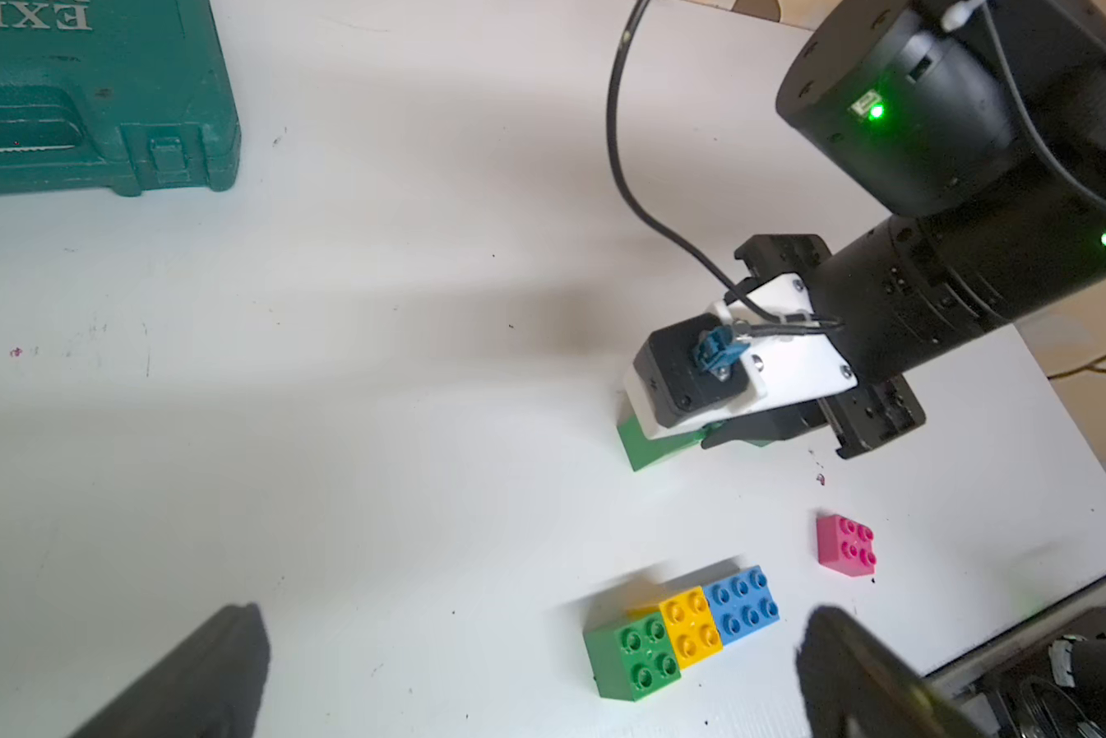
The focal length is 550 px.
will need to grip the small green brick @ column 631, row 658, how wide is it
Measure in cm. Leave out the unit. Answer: 4.5
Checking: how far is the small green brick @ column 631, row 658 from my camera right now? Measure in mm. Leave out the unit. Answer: 283
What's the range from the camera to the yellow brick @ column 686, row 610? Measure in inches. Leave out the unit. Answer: 11.9
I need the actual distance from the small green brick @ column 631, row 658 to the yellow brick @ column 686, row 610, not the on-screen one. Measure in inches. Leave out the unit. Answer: 1.6
